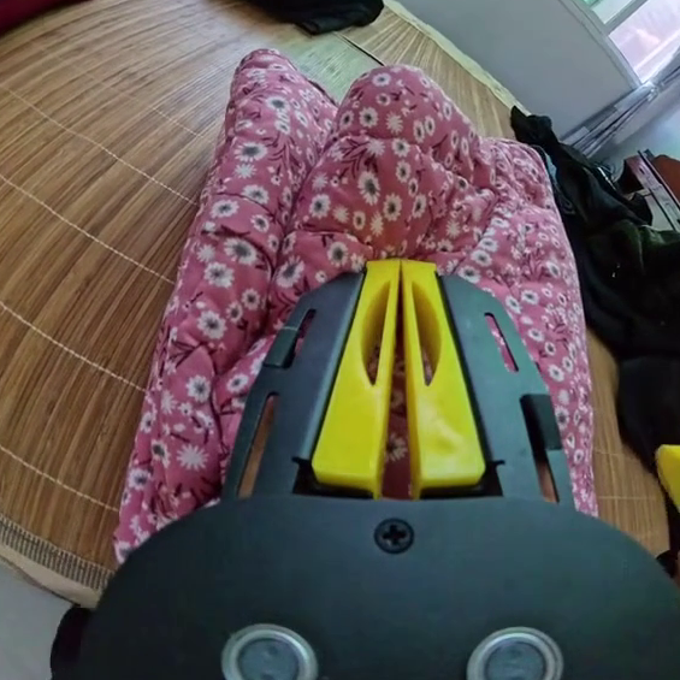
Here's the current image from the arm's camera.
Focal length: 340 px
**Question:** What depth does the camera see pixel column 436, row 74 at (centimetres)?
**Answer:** It's about 68.4 cm away.

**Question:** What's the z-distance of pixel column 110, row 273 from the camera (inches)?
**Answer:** Its depth is about 7.7 in.

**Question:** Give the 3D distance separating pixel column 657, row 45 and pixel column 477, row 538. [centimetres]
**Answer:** About 295.5 cm.

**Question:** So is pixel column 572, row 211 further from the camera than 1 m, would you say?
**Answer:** No

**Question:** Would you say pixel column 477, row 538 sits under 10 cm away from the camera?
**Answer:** Yes

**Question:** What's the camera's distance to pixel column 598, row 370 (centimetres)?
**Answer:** Somewhere near 50.4 cm.

